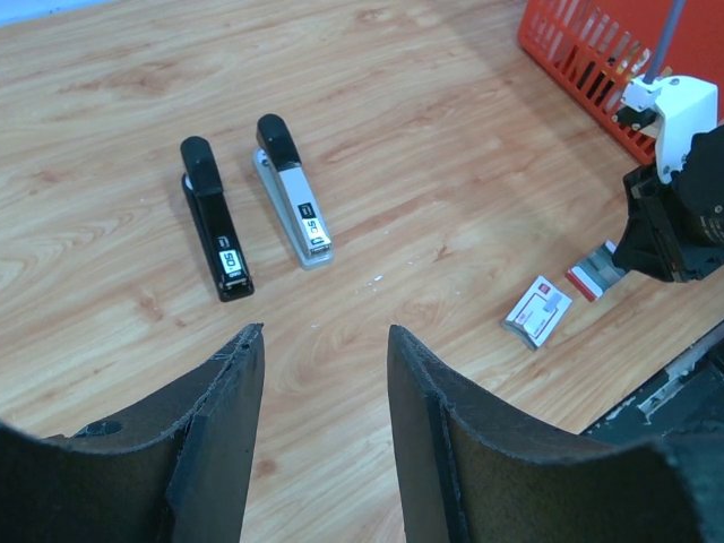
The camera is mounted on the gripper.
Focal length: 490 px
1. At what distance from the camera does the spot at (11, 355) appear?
The depth is 37.6cm.
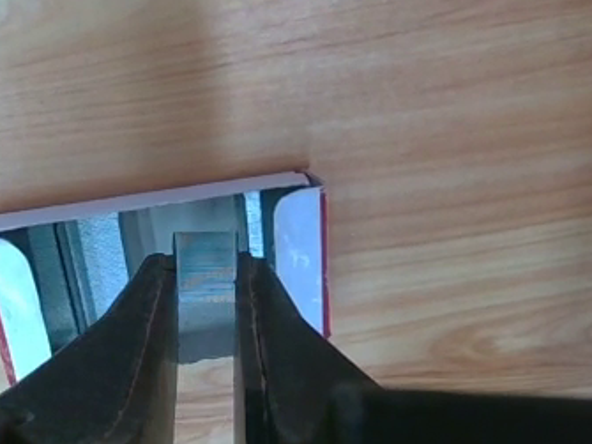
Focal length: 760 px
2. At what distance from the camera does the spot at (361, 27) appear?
The depth is 14.8cm.
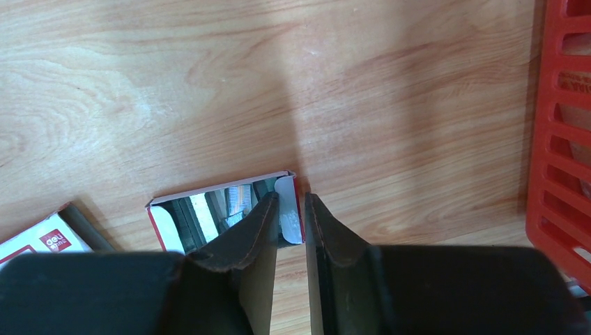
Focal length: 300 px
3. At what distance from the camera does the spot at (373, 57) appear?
The depth is 13.7cm.
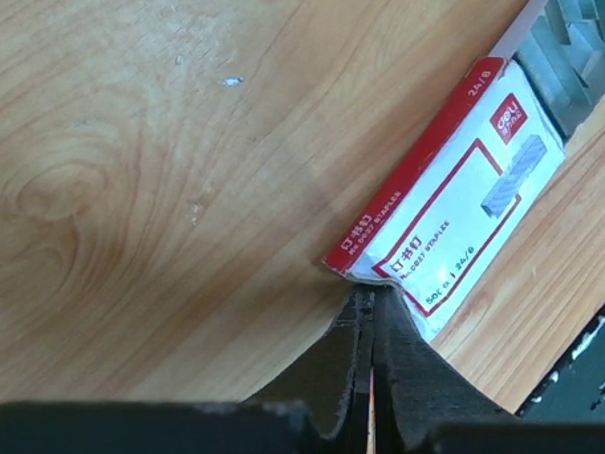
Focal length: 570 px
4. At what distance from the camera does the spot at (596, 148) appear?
The depth is 18.2cm.
